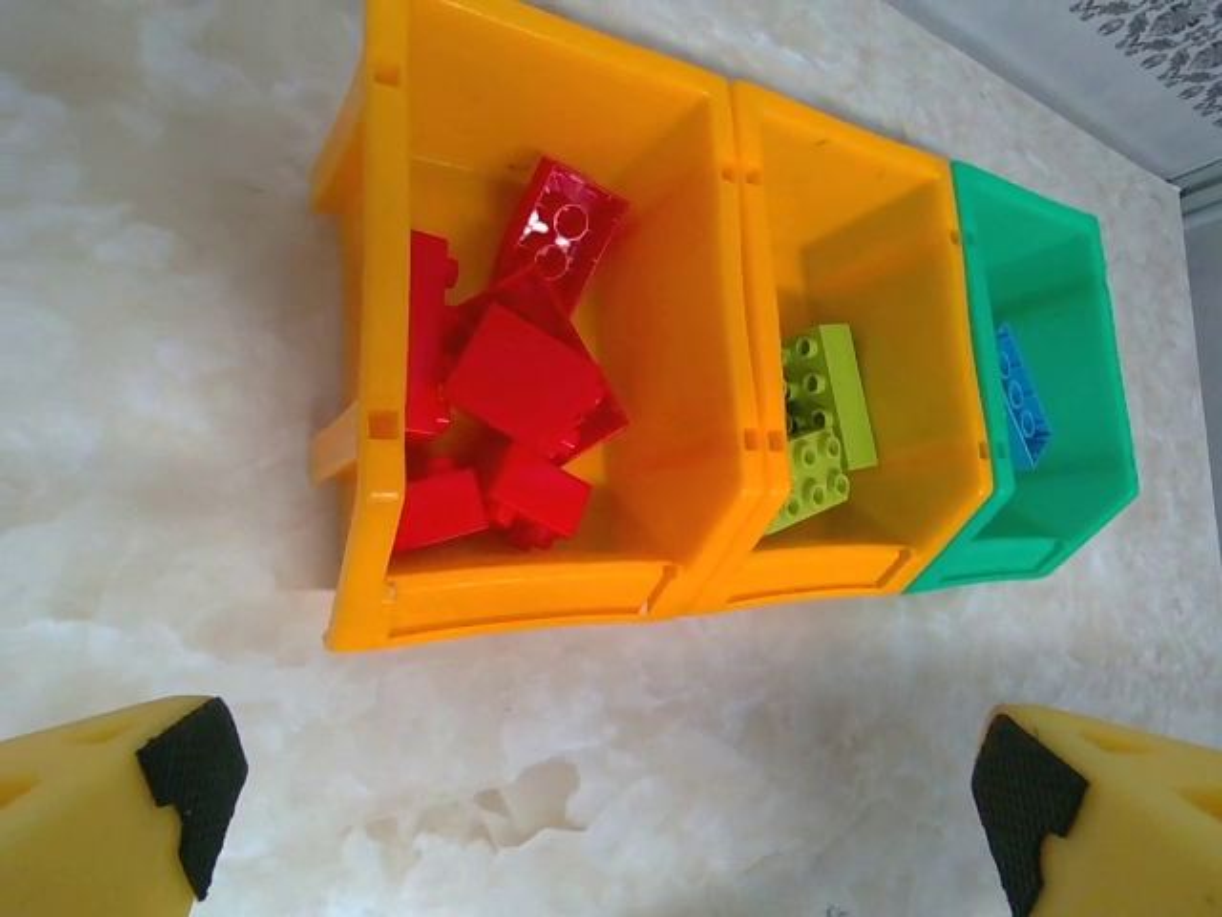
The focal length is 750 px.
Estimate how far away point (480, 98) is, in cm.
23.7
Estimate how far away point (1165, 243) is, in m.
0.605
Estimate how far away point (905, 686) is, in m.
0.369
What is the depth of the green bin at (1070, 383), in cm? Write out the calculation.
Actual size ≈ 18.2 cm
Edges: (1019, 579), (1058, 203)
Size in pixels = √((1058 − 1019)² + (579 − 203)²) = 378 px
Distance from the camera = focal length × actual size / size in pixels = 750 × 18.2 / 378 = 36.1 cm
